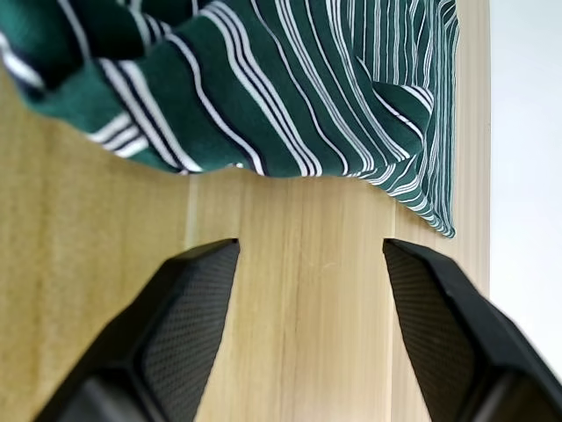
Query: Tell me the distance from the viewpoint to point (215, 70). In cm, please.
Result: 10.5 cm
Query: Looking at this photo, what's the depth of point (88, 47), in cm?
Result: 8.2 cm
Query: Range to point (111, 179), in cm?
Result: 9.3 cm
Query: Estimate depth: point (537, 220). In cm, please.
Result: 53.6 cm
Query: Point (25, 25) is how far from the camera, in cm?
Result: 6.9 cm
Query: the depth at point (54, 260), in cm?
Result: 8.3 cm
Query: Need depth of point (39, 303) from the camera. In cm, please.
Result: 8.0 cm
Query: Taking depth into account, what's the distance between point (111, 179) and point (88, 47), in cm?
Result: 4.1 cm
